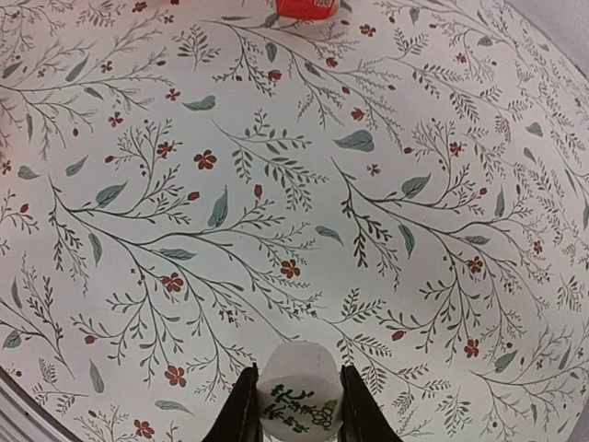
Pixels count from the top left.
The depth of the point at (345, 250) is 0.234 m.
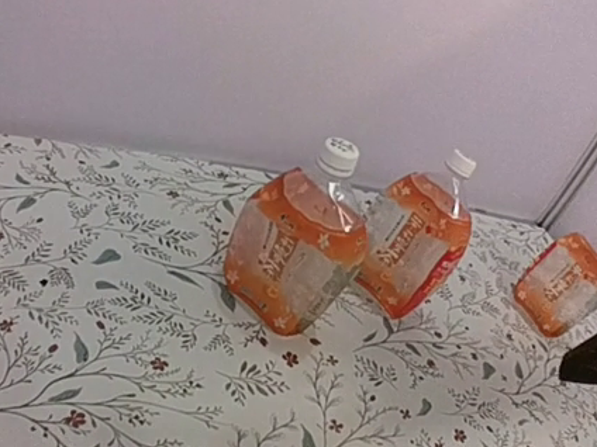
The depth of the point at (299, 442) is 0.379 m.
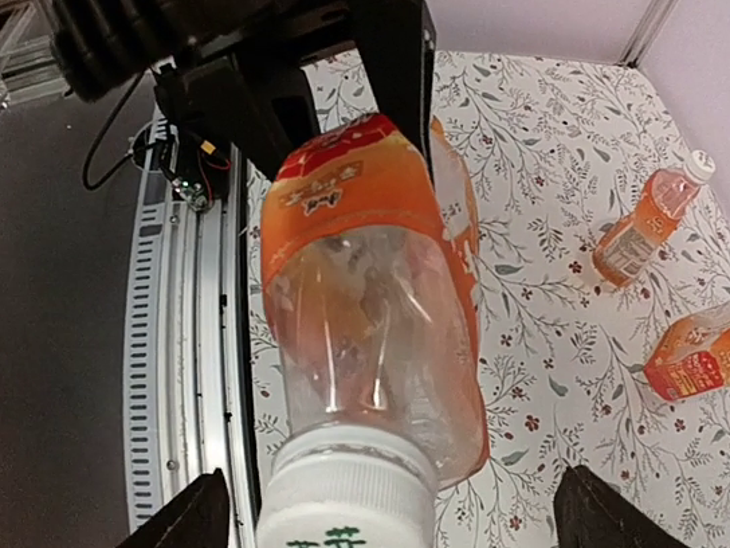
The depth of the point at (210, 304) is 0.466 m.
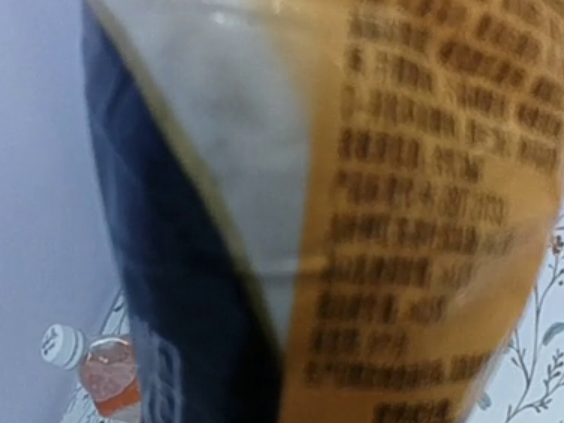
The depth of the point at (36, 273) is 0.598 m.
